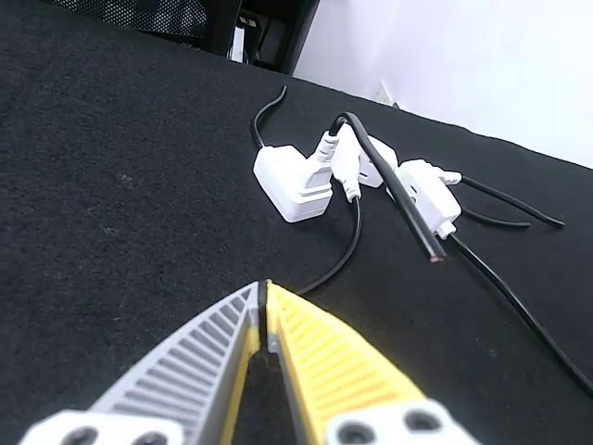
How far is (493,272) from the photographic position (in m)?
0.28

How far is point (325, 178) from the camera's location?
0.24 m

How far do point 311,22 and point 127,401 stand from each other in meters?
1.77

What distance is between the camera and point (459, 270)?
0.27 metres

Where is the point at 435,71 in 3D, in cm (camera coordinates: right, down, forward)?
(46.3, -45.4, 131.4)

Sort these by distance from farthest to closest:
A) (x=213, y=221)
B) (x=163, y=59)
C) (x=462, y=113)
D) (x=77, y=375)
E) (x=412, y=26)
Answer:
(x=412, y=26) → (x=462, y=113) → (x=163, y=59) → (x=213, y=221) → (x=77, y=375)

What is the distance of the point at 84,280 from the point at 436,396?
0.550 feet

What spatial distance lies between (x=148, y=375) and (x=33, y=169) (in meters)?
0.17

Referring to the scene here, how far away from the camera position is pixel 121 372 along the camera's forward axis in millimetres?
158

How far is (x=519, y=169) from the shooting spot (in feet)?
1.40

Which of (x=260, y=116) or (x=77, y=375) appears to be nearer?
(x=77, y=375)

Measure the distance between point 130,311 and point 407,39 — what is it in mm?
1544

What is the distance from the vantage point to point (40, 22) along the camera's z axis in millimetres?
309

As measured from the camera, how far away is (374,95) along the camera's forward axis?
1.70 meters

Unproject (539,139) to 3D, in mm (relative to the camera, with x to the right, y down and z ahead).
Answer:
(557, -173, 931)

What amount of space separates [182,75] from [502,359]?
0.29 metres

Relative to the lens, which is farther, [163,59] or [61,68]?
[163,59]

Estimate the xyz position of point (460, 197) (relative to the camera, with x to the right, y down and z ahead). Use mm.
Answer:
(141, -16, 342)

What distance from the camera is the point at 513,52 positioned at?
103.3 cm

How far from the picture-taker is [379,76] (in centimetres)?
166.7

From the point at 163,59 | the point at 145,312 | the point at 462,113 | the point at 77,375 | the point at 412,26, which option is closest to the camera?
the point at 77,375

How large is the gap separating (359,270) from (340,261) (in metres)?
0.01

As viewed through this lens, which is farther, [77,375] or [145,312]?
[145,312]
